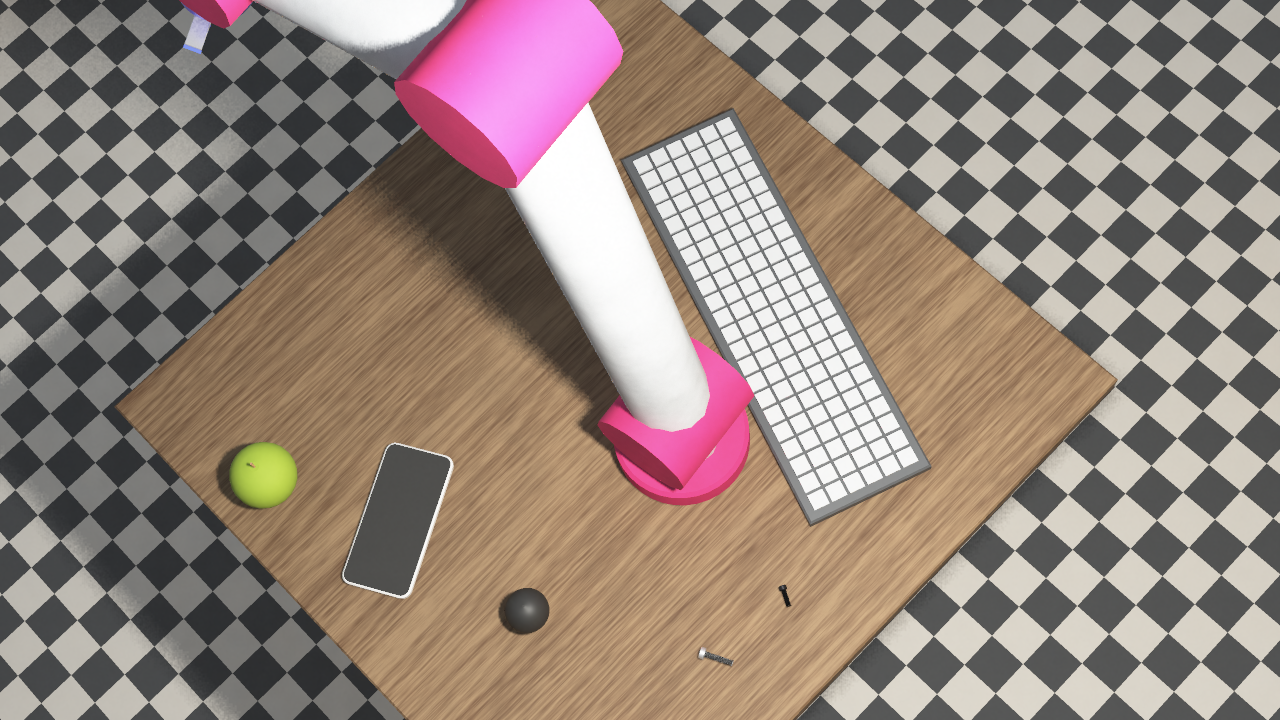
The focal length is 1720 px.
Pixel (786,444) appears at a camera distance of 1.7 metres.
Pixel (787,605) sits 1.6 metres from the camera.
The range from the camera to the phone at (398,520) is 1.7 metres.
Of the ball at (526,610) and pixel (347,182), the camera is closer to the ball at (526,610).
